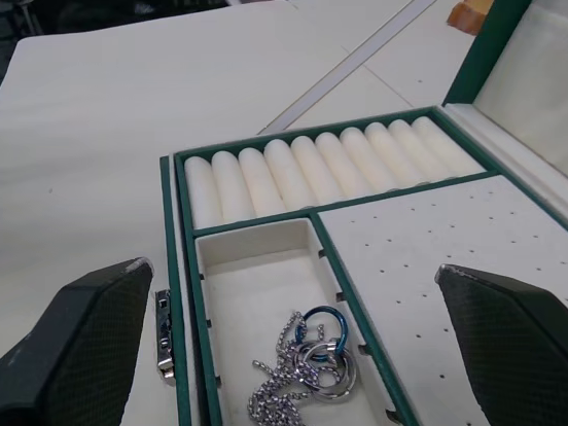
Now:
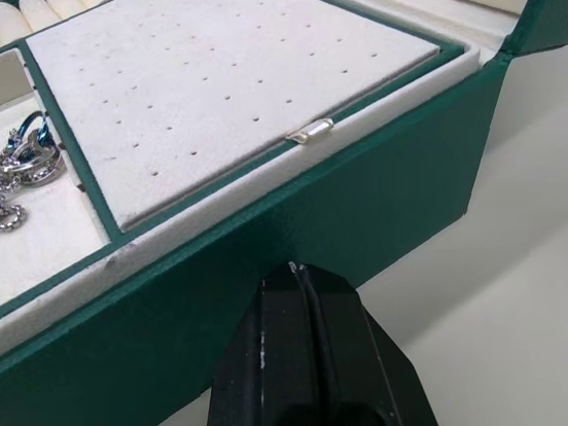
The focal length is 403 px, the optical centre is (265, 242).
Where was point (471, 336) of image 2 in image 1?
out of view
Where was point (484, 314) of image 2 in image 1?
out of view
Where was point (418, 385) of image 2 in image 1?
on the gripper
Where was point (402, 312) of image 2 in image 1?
out of view
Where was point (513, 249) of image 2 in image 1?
out of view
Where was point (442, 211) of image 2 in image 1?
out of view
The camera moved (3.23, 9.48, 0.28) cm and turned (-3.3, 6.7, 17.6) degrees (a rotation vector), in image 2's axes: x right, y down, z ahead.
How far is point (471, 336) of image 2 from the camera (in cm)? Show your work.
In image 1: out of view, so can't triangulate
Depth ≈ 11.8 cm
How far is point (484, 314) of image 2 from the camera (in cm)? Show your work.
In image 1: out of view, so can't triangulate
Depth ≈ 12.1 cm
